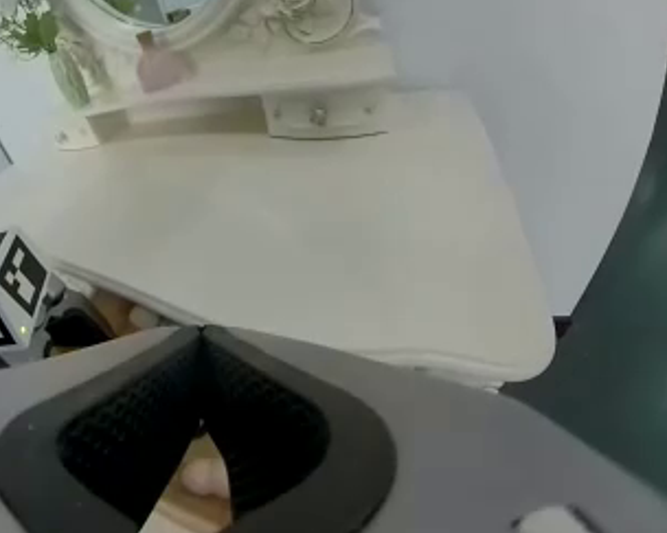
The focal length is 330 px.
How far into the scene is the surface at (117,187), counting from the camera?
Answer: 43.5 centimeters
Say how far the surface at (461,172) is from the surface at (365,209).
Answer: 12.6 centimeters
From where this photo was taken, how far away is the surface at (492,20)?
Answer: 44.6 centimeters
